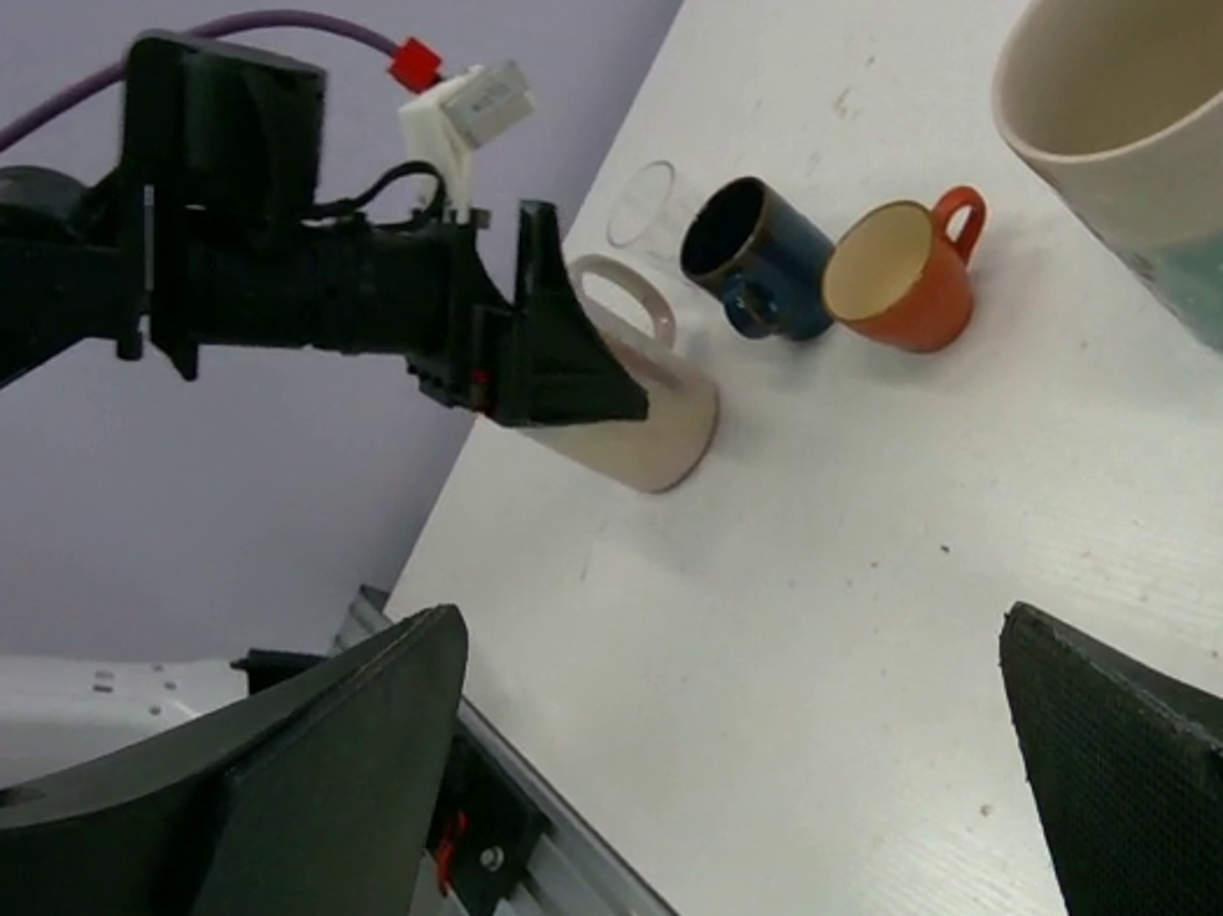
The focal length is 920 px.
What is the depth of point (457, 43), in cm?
77.8
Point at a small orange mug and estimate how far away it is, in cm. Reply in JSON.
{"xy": [895, 283], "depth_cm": 41.3}
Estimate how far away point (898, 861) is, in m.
0.36
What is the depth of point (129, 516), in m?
0.70
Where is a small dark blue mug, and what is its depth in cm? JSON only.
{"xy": [751, 248], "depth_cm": 46.2}
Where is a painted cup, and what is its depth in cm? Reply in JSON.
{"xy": [1179, 89], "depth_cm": 30.0}
